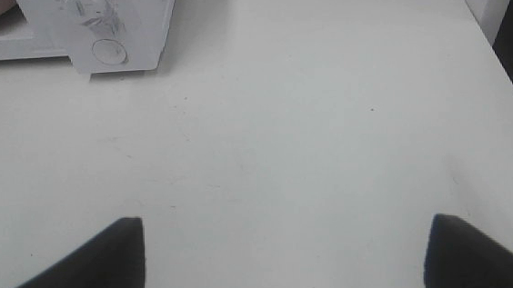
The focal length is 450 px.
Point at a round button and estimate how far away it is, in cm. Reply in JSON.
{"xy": [108, 52], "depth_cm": 50.5}
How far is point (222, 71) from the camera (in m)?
0.546
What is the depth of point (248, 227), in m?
0.404
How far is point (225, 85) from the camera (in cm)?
52.9
